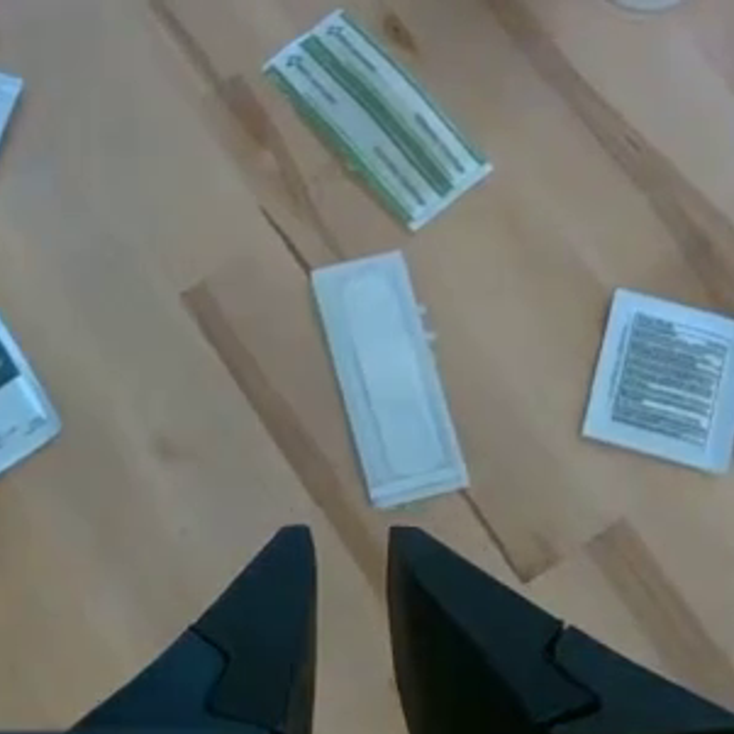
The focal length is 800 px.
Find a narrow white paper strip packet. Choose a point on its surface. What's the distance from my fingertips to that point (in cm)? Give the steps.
Where the fingertips would meet: at (368, 568), depth: about 10.9 cm
Narrow white paper strip packet: at (379, 342), depth: about 28.6 cm
Forward = object depth - fingertip depth = 28.6 - 10.9 = 17.7 cm
Right of the fingertips: about 2.1 cm
Down from the fingertips: about -5.1 cm
Straight-line distance = sqrt(forward^2 + right^2 + down^2) = sqrt(17.7^2 + 2.1^2 + (-5.1)^2) = 18.5 cm
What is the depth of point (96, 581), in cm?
27.7
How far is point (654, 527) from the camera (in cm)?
27.3
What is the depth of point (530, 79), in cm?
30.1
